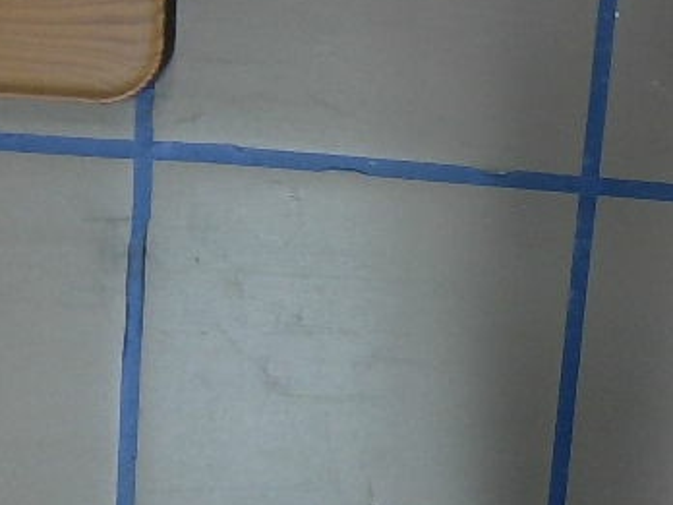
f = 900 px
The z-distance from the camera to the point at (552, 420) is 500 mm.
The camera's distance to the point at (439, 26) comes out to 475 mm.
The point at (161, 438) appears at a camera distance of 519 mm.
